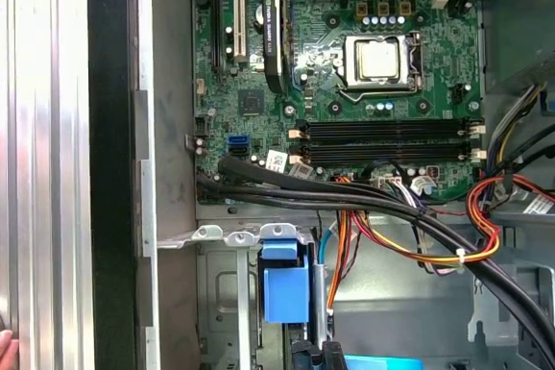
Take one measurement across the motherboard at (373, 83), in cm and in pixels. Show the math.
Actual size ≈ 24.5 cm
Opposite edges: (194, 83), (479, 83)
Size in the image = 479 − 194 = 285 px
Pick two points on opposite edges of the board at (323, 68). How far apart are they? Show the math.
Actual size ≈ 24.5 cm
Opposite edges: (194, 73), (478, 64)
Size in the image = √((478 − 194)² + (73 − 64)²) = 284 px
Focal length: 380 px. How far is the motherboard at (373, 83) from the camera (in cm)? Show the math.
Distance from the camera = focal length × actual size / size in the image = 380 × 24.5 / 285 = 32.7 cm
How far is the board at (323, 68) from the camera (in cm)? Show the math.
Distance from the camera = focal length × actual size / size in the image = 380 × 24.5 / 284 = 32.8 cm
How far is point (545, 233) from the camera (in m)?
0.245
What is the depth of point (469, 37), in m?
0.326
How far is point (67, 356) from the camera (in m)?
0.340
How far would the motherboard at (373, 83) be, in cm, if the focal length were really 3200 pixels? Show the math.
Distance from the camera = focal length × actual size / size in the image = 3200 × 24.5 / 285 = 275.1 cm
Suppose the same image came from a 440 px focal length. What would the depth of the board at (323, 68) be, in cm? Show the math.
Distance from the camera = focal length × actual size / size in the image = 440 × 24.5 / 284 = 38.0 cm
